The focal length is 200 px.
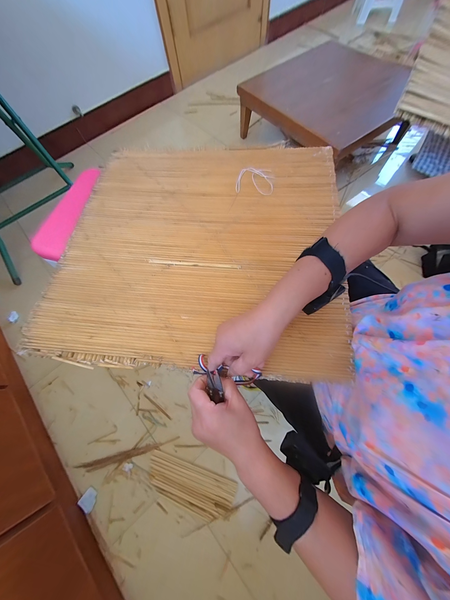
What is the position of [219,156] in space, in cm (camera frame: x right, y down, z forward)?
(-1.4, -33.6, 47.2)

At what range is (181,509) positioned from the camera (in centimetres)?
58.6

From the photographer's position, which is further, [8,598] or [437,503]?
[8,598]

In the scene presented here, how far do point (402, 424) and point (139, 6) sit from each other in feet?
5.997

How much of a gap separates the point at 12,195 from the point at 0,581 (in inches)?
58.10

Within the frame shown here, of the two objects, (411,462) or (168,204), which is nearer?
(411,462)

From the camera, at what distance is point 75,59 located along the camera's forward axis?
100.5cm

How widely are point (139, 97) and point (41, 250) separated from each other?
1.436 meters

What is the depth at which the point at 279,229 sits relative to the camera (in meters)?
0.403

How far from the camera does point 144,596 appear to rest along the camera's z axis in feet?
1.708

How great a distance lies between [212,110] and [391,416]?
1672 mm

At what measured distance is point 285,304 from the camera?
0.806ft

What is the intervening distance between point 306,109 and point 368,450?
1.370m

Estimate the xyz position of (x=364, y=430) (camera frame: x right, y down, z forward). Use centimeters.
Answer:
(16.4, 15.3, 23.5)

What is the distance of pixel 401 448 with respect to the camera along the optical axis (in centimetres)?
19.6

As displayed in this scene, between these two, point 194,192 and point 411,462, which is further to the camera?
point 194,192

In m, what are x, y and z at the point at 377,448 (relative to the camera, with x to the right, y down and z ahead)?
(0.163, 0.159, 0.215)

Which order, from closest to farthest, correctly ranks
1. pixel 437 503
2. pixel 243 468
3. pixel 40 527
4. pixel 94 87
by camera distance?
pixel 437 503
pixel 243 468
pixel 40 527
pixel 94 87

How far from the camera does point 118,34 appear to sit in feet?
3.343

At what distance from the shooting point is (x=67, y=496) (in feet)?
1.897

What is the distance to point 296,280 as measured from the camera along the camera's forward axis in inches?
9.91

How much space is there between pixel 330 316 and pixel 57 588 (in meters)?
0.808

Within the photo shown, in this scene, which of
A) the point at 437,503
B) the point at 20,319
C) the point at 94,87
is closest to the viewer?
the point at 437,503
